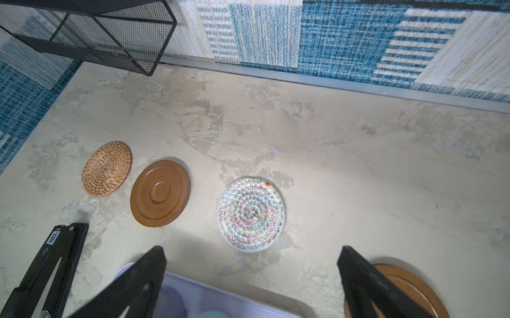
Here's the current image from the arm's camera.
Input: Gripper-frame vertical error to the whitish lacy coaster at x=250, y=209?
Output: 10.8 cm down
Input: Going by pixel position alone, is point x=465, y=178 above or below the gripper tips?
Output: above
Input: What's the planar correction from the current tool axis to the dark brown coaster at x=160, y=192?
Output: 16.0 cm left, 11.0 cm down
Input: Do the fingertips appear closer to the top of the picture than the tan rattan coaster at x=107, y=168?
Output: no
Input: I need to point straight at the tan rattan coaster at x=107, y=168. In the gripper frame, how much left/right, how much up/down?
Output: 28.6 cm left, 9.3 cm down
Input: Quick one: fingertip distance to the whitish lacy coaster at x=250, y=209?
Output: 18.9 cm
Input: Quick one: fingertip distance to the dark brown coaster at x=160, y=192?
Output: 27.8 cm
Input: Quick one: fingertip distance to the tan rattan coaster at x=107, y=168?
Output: 39.2 cm
